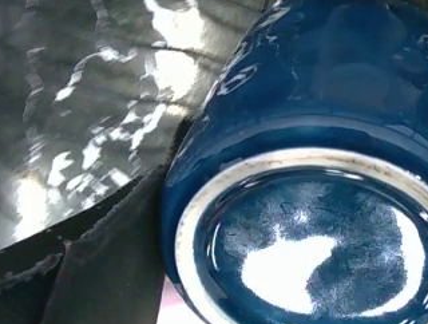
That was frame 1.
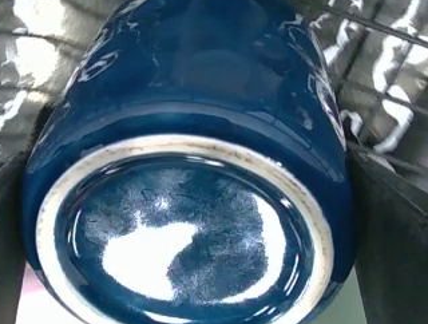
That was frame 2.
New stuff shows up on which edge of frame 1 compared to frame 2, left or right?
left
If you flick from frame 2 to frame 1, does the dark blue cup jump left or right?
right
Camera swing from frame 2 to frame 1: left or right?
left
